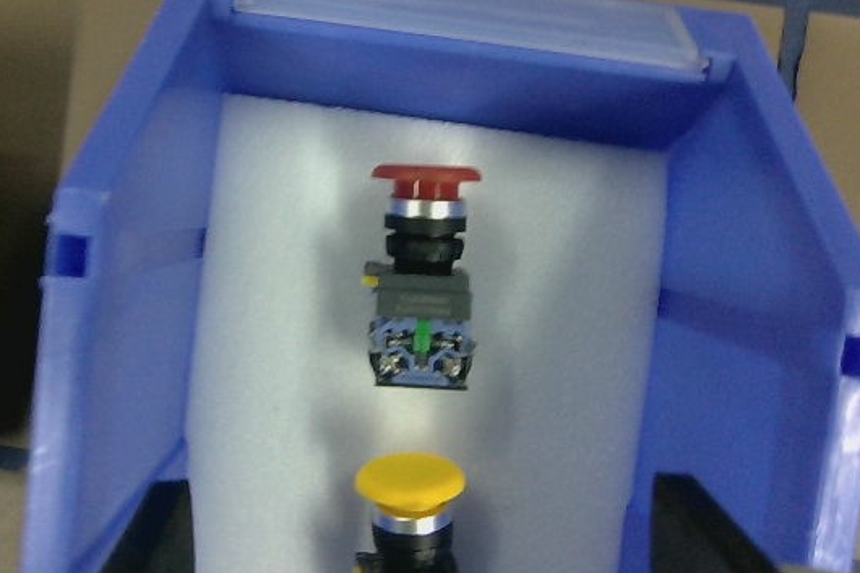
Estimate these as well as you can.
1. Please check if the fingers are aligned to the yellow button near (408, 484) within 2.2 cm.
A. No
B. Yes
A.
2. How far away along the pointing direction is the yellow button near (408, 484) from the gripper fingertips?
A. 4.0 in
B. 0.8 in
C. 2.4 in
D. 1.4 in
A.
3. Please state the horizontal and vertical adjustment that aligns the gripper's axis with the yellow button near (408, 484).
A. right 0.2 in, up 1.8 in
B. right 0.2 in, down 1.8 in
B.
